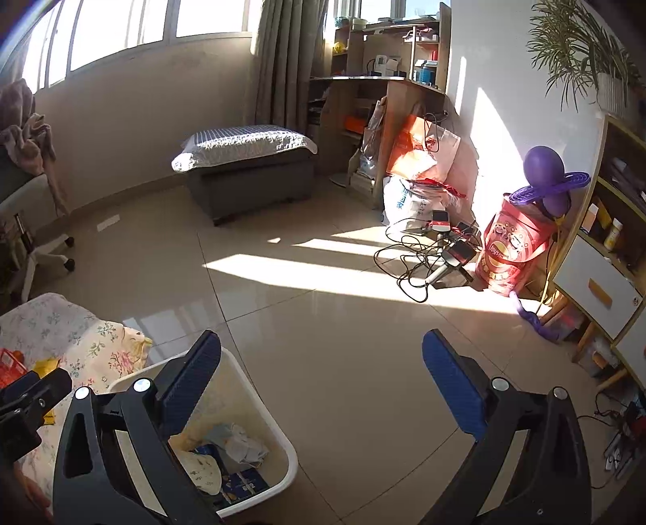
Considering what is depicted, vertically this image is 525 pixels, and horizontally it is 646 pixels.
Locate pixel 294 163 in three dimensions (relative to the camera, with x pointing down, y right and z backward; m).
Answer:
(-0.483, -0.135, -1.123)

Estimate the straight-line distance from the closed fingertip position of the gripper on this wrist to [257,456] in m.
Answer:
0.404

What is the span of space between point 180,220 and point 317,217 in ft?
2.285

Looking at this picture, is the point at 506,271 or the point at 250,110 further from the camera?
the point at 250,110

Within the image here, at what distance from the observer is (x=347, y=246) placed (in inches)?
39.36

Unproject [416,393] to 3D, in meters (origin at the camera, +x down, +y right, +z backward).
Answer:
(0.316, 0.228, -0.521)

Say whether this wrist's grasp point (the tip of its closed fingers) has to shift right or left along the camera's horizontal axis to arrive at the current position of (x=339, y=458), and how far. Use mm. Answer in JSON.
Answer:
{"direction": "right", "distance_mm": 32}

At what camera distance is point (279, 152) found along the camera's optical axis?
1.008 meters

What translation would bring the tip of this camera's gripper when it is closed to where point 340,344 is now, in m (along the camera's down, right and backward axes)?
(0.174, 0.044, -0.504)

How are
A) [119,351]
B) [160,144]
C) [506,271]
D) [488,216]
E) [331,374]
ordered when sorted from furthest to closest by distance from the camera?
[160,144]
[488,216]
[506,271]
[331,374]
[119,351]

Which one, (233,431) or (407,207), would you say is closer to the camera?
(233,431)

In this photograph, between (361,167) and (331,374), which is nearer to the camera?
(331,374)

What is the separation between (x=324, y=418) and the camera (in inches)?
18.60

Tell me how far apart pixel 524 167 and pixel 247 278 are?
3.452ft

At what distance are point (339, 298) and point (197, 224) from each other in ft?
2.553

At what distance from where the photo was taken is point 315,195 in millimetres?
1390

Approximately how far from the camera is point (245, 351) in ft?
1.945

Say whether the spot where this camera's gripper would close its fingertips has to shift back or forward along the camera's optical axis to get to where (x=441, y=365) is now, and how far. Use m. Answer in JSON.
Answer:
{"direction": "back", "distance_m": 0.042}

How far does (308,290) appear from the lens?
0.786m

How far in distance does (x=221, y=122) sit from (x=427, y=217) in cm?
145.9

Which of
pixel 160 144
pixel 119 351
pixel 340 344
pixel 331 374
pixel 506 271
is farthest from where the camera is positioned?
pixel 160 144

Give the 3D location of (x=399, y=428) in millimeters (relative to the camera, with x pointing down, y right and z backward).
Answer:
(368, 170, -451)

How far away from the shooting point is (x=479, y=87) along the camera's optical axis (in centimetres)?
74.5

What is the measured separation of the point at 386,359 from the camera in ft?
1.972

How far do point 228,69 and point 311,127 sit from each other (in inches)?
29.40

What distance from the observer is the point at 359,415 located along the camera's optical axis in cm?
47.9

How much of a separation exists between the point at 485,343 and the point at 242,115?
1871 mm
